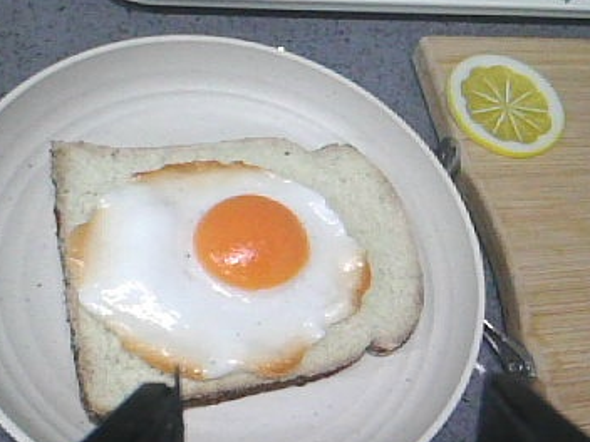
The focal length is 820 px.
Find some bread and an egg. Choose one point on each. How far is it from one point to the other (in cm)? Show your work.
Bread: at (84, 171), depth: about 30.2 cm
Egg: at (218, 267), depth: about 29.2 cm
Gap across the image: about 6.1 cm
Depth gap = 30.2 - 29.2 = 1.0 cm
Straight-line distance = sqrt(gap across the image^2 + depth gap^2) = sqrt(6.1^2 + 1.0^2) = 6.2 cm
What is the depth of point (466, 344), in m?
0.31
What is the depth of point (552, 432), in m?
0.10
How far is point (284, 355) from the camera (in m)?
0.29
